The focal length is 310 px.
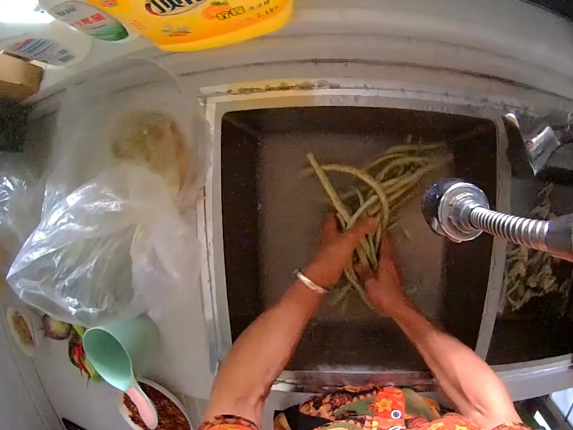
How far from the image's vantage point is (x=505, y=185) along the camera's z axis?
327 millimetres

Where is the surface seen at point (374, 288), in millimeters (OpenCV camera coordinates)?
(132, 110, 439)

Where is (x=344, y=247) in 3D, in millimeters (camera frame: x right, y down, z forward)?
(80, 45, 422)

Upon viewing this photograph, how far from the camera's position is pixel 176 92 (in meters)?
0.383

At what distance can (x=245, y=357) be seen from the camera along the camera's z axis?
1.062 feet

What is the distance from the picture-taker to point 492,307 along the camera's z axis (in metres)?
0.344

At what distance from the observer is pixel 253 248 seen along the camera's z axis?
53.8 centimetres

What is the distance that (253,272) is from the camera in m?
0.539

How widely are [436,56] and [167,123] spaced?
13.85 inches

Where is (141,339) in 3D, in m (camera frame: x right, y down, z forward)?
(-0.246, 0.198, 0.443)

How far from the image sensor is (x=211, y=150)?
390 millimetres

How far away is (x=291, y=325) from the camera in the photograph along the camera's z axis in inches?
14.34

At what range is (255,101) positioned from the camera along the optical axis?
378mm
